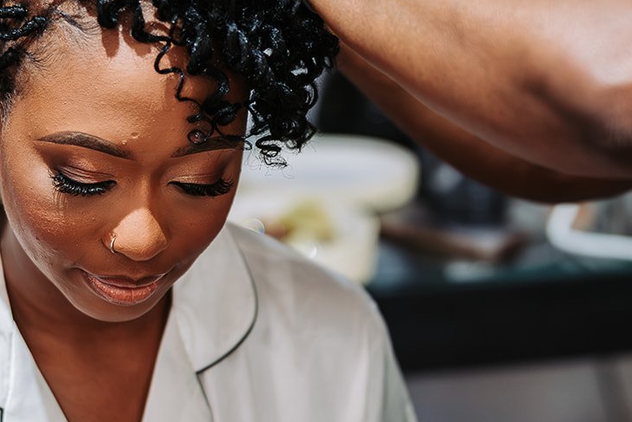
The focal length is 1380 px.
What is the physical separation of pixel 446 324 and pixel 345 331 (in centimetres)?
53

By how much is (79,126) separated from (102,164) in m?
0.03

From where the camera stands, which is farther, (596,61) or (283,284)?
(283,284)

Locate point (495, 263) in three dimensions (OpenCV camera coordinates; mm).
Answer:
(244, 70, 1886)

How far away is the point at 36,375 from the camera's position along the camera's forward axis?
1.18 m

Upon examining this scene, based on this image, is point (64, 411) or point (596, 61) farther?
point (64, 411)

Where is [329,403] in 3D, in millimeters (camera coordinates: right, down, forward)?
(13, 180, 1307)

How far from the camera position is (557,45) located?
32.3 inches

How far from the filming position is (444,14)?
86 centimetres

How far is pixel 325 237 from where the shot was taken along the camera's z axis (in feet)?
5.85

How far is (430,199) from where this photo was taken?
205 cm

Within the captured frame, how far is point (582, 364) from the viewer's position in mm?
2650

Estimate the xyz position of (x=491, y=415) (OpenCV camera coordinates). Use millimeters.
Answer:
(329, 383, 2624)

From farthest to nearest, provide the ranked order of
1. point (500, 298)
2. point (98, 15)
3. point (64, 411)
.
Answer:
point (500, 298) → point (64, 411) → point (98, 15)

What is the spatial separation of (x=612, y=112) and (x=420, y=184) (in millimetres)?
1288

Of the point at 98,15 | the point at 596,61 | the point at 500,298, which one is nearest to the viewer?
the point at 596,61

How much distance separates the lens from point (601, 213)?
77.8 inches

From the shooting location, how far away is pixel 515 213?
6.68ft

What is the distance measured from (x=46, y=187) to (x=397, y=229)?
0.99 meters

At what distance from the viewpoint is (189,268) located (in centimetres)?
121

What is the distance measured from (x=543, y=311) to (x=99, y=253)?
95cm

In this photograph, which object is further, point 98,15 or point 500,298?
point 500,298

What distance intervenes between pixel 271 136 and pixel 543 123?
0.95 feet
